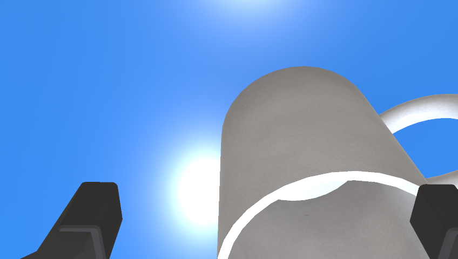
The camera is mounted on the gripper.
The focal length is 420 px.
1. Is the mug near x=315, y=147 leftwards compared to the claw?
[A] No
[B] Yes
[A]
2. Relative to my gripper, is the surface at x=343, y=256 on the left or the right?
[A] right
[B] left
[A]
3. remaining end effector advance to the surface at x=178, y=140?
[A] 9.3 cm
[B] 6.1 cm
[A]
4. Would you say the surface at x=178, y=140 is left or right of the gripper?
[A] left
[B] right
[A]
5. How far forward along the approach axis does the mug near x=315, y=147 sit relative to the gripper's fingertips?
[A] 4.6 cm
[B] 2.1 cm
[B]
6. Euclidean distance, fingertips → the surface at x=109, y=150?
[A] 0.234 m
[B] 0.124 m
[B]
